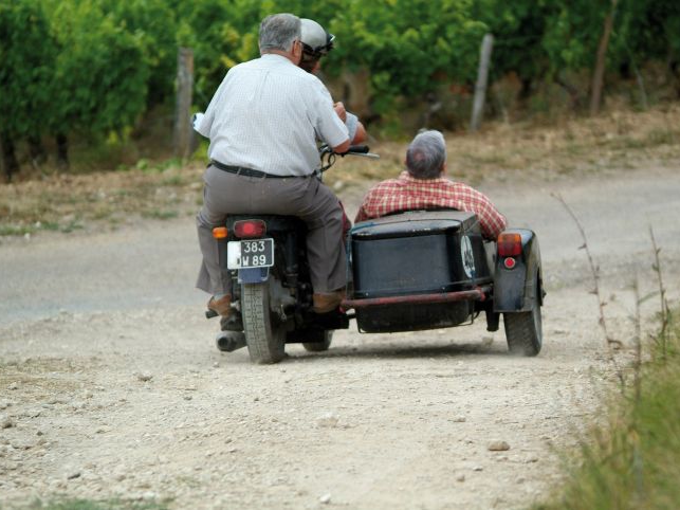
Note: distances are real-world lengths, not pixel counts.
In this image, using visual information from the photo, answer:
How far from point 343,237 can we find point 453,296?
0.81m

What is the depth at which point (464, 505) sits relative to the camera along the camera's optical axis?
9.19m

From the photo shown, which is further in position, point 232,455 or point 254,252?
point 254,252

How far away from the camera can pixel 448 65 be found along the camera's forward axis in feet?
146

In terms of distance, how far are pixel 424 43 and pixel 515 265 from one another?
27882 mm

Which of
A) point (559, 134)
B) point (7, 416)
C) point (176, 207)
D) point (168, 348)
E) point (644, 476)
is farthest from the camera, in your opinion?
point (559, 134)

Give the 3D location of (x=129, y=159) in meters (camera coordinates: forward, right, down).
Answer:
(43.67, -3.04, -1.38)

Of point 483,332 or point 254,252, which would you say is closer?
point 254,252

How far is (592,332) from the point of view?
2080cm

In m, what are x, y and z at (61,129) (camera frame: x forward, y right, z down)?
(40.71, -3.74, -1.69)

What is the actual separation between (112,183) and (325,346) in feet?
55.7

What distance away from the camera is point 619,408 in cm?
1037

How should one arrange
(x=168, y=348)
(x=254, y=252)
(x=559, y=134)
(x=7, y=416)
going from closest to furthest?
(x=7, y=416) → (x=254, y=252) → (x=168, y=348) → (x=559, y=134)

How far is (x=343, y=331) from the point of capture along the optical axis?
74.8 feet

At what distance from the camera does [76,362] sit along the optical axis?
17.7 metres

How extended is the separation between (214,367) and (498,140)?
997 inches

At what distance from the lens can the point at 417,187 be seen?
17.3 m

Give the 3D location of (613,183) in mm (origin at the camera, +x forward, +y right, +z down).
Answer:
(36360, 3294, -858)

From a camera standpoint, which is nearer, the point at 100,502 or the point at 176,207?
the point at 100,502

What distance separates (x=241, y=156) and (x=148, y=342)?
550 cm

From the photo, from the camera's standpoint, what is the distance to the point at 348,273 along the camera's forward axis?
16.4 metres

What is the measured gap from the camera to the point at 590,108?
149ft

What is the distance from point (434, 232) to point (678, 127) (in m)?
25.2
